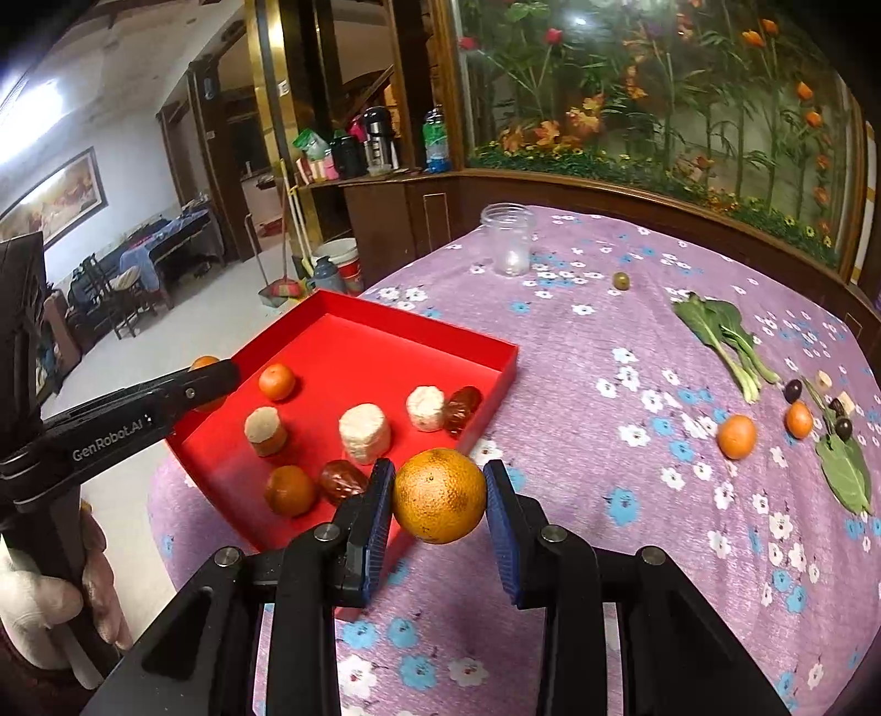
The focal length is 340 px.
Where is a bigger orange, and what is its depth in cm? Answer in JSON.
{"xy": [439, 495], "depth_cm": 10.2}
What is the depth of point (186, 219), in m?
2.546
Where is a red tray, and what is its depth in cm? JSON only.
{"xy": [353, 351], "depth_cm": 32.8}
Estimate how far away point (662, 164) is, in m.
0.875
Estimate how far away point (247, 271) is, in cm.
284.1
